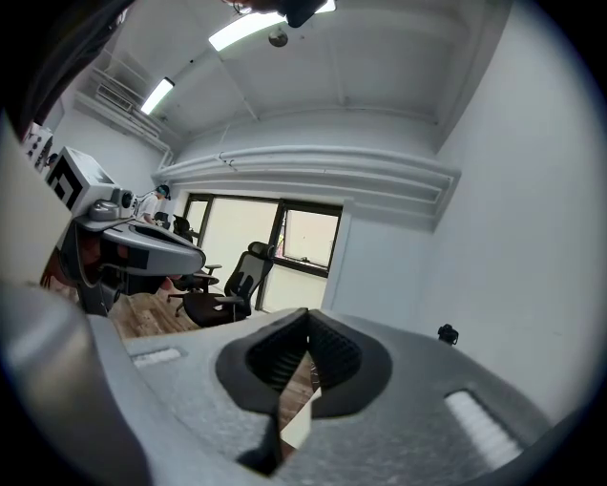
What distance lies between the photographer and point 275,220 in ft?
6.733

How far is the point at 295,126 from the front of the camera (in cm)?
168.7

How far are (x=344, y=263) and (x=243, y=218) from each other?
1720 millimetres

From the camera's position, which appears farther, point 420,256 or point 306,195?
point 306,195

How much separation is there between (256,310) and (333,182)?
2030 mm

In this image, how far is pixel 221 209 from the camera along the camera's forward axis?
8.026 feet

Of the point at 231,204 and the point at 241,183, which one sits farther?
the point at 231,204

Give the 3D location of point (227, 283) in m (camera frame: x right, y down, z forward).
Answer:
(-0.854, 0.452, 1.500)

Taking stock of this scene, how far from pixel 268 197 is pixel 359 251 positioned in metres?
1.498

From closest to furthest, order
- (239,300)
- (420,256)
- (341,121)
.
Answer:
(239,300), (420,256), (341,121)

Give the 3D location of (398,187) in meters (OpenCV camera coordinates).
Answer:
(1.043, -0.609, 1.361)

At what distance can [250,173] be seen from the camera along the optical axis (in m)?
1.902

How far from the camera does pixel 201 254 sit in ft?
0.474

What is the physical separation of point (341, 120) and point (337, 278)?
1.974m

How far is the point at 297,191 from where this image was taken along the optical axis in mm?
1734

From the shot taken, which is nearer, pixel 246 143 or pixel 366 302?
pixel 366 302

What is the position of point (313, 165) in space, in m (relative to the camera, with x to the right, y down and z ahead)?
(0.101, -0.796, 1.381)

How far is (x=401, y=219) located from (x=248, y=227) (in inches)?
82.64

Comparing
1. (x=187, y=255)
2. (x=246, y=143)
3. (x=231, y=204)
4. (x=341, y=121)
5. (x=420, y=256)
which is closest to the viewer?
(x=187, y=255)

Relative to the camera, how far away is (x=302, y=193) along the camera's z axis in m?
1.713

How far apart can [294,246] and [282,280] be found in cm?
52.4

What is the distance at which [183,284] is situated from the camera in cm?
135.0

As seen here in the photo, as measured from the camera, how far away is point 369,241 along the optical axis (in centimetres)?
143.7
